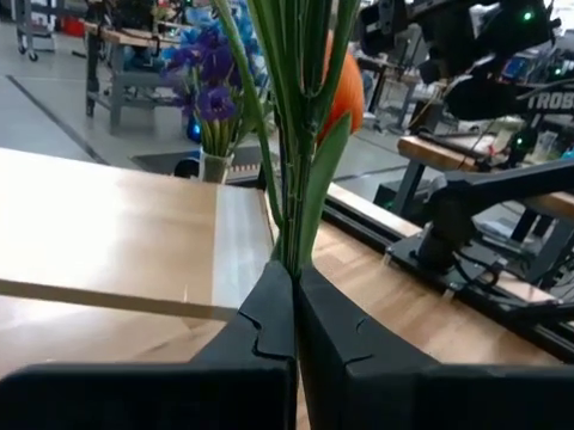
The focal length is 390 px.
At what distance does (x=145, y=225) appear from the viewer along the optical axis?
0.980 ft

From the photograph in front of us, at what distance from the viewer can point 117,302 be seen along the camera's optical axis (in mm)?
226

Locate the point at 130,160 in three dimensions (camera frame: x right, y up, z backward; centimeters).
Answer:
(-120.6, 42.0, -290.8)

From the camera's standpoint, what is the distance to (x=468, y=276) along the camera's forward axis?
609 millimetres

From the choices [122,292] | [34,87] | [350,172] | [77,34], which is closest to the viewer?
[122,292]

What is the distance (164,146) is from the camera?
3.340 metres

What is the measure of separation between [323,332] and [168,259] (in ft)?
0.698

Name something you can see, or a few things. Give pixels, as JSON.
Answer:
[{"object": "orange bloom", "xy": [343, 96]}]

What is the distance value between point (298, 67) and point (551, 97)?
55.5 cm

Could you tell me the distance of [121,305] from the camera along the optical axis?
0.745ft

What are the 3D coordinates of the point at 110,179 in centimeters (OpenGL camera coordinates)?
(-16.8, 3.4, -35.8)

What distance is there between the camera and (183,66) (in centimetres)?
37.9

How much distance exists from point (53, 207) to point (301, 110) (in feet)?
0.877

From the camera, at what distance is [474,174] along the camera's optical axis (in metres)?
0.614

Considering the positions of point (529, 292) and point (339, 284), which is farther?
point (529, 292)

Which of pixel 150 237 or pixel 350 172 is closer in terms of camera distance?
pixel 150 237

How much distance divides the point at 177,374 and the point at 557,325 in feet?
2.211

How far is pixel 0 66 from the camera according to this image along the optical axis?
4462 mm
